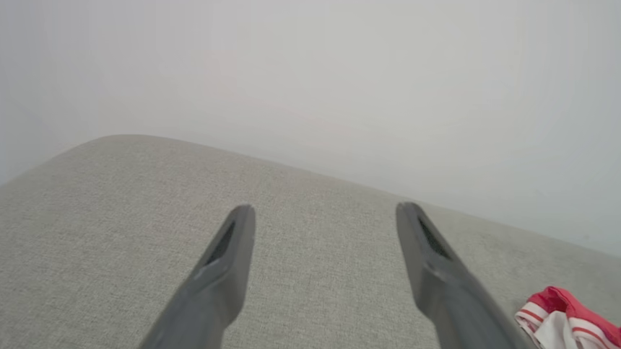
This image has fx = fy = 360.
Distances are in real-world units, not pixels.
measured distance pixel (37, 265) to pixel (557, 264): 0.498 metres
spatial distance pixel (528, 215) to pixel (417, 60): 0.413 metres
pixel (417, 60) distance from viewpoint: 0.593 metres
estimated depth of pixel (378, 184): 0.703 metres
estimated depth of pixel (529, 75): 0.593 metres
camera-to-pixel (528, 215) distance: 0.722 metres
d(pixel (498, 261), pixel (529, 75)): 0.389 metres
